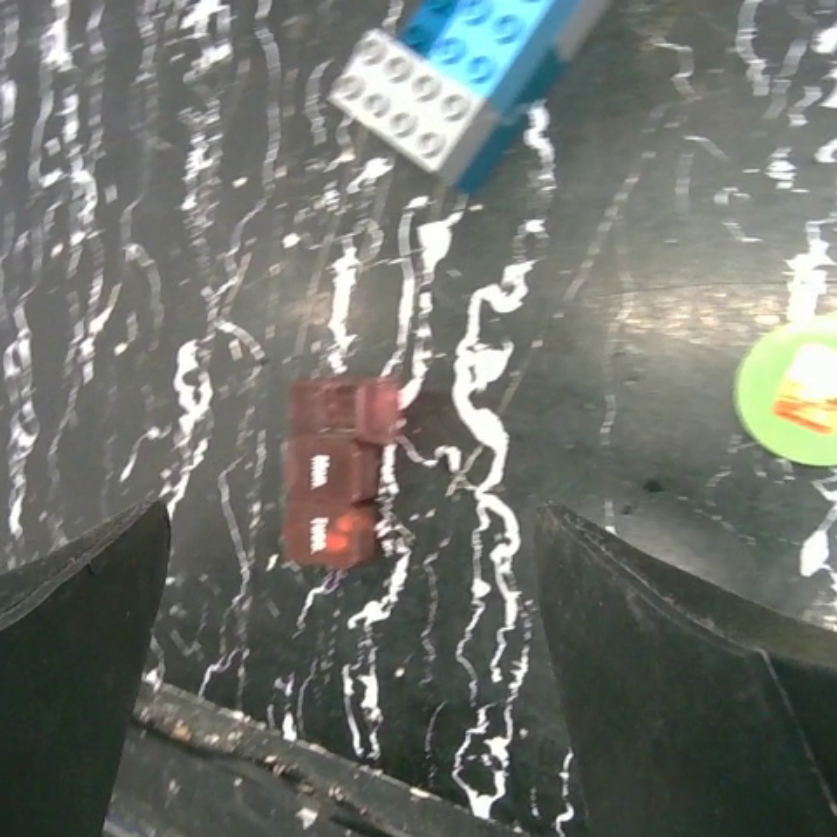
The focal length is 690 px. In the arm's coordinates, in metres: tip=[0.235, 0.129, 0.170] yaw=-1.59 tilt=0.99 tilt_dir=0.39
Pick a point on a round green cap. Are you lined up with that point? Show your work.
Round green cap: pixel (827, 386)
Spot straight below the gripper: (549, 477)
Offset right in the picture ≈ 0.097 m
Offset up in the picture ≈ 0.035 m
Picture right, in the arm's axes = (cos(yaw), sin(yaw)) = (cos(-1.59), sin(-1.59)) = (-0.019, -1.000)
Picture up, in the arm's axes = (-sin(yaw), cos(yaw)) = (1.000, -0.019)
Move = offset right * picture right + offset up * picture up = 0.097 * (-0.019, -1.000) + 0.035 * (1.000, -0.019) = (0.033, -0.098) m
Target = tip + move = (0.235, 0.129) + (0.033, -0.098) = (0.268, 0.031) m
Distance to move = sqrt(0.033^2 + (-0.098)^2) = 0.103 m
Lined up (within 0.02 m)? 0.103 >= 0.02, so no
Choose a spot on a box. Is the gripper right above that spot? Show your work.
Box: pixel (333, 471)
Spot straight below the gripper: (549, 477)
Offset right in the picture ≈ -0.091 m
Offset up in the picture ≈ 0.001 m
Picture right, in the arm's axes = (cos(yaw), sin(yaw)) = (cos(-1.59), sin(-1.59)) = (-0.019, -1.000)
Picture up, in the arm's axes = (-sin(yaw), cos(yaw)) = (1.000, -0.019)
Move = offset right * picture right + offset up * picture up = -0.091 * (-0.019, -1.000) + 0.001 * (1.000, -0.019) = (0.003, 0.091) m
Target = tip + move = (0.235, 0.129) + (0.003, 0.091) = (0.238, 0.220) m
Distance to move = sqrt(0.003^2 + 0.091^2) = 0.091 m
Lined up (within 0.02 m)? 0.091 >= 0.02, so no
